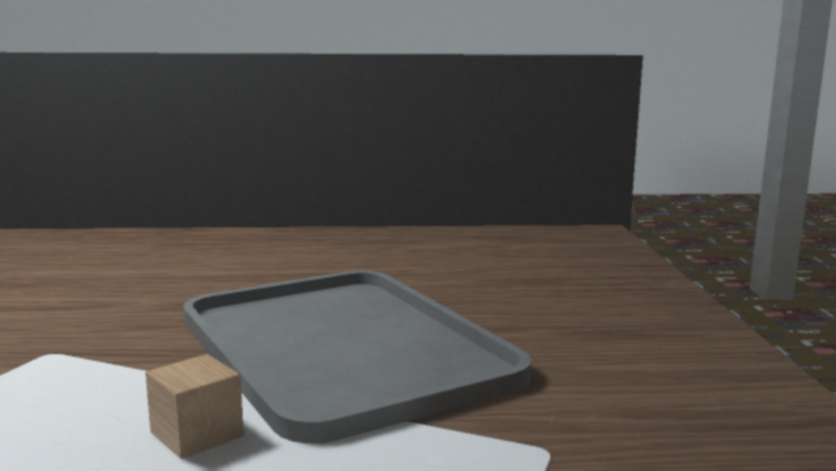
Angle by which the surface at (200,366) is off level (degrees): 0
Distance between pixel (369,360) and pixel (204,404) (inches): 6.5
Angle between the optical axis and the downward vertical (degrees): 75
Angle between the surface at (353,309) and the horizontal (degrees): 0
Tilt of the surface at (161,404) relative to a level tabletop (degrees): 90
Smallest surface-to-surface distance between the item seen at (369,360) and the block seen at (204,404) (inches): 0.7
